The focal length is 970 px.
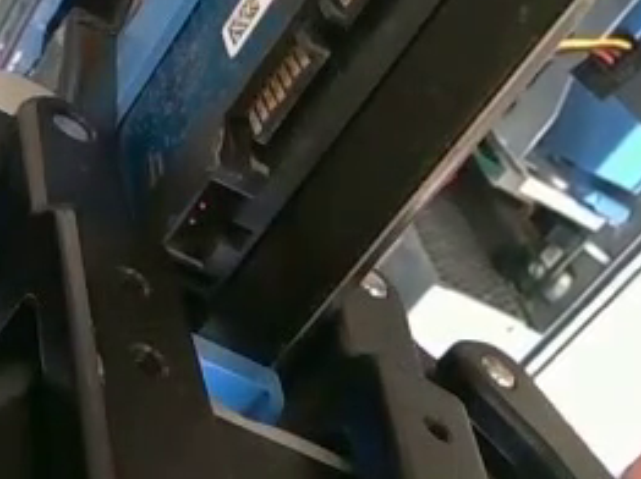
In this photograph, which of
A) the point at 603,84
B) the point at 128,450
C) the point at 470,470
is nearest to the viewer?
the point at 128,450

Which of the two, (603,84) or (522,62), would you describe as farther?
(603,84)

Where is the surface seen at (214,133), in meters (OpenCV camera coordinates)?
(-0.012, -0.012, 0.109)

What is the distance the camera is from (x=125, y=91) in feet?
0.426

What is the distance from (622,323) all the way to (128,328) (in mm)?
676

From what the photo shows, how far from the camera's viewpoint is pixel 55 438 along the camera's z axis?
0.077 m

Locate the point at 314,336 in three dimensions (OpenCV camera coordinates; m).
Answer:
(-0.001, 0.011, 0.120)

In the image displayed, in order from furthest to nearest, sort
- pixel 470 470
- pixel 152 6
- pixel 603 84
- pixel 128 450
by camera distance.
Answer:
pixel 603 84 → pixel 152 6 → pixel 470 470 → pixel 128 450

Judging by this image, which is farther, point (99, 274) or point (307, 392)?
point (307, 392)

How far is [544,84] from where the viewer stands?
1.366 ft

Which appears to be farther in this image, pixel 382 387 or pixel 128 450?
pixel 382 387

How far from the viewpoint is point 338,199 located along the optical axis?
0.110m

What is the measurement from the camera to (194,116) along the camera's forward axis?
0.114 m

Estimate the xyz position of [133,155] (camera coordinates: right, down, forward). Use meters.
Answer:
(-0.024, -0.011, 0.124)

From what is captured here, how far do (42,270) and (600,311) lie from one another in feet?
1.309

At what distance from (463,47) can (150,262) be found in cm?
3.8

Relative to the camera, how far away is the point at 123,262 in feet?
0.307

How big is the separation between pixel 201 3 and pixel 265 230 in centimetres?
3.4

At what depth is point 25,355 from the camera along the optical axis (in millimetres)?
88

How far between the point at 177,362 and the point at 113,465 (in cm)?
1.6

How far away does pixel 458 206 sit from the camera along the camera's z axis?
517 millimetres

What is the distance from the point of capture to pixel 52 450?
0.077m
